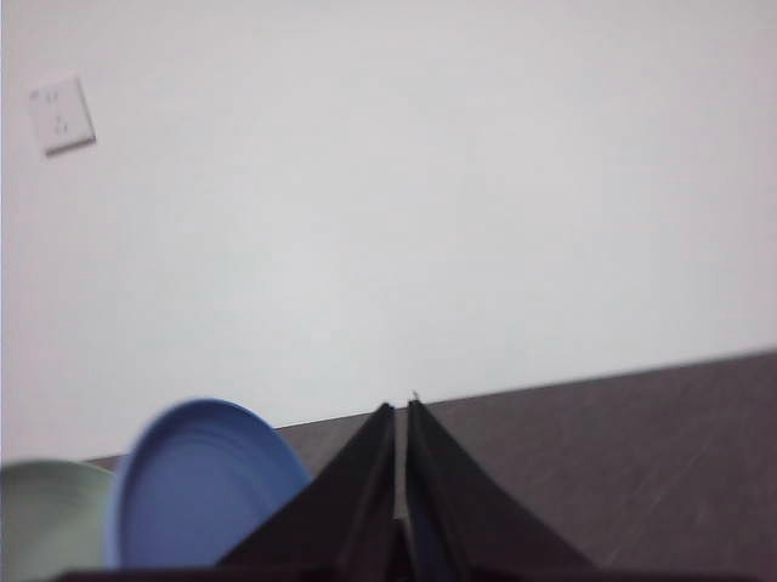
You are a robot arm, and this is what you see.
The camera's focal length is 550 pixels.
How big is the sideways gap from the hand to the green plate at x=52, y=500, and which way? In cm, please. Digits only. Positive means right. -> -26.1
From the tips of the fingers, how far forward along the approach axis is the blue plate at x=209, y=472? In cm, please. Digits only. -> 18.9
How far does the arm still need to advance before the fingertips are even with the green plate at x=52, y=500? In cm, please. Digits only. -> 22.4
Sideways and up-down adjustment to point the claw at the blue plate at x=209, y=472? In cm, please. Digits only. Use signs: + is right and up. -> (-12.5, -17.1)
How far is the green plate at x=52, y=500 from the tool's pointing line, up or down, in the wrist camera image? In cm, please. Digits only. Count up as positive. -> -22.6
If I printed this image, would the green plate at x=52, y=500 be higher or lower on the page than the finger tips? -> lower
